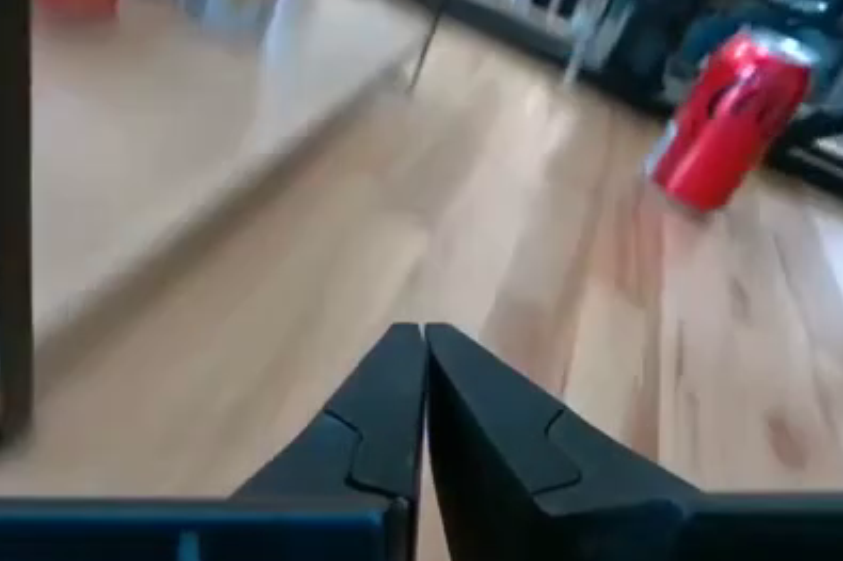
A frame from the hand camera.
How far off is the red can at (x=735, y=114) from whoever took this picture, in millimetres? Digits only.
476
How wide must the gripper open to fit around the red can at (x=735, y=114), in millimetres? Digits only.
64
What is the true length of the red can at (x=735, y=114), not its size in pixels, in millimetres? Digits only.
128
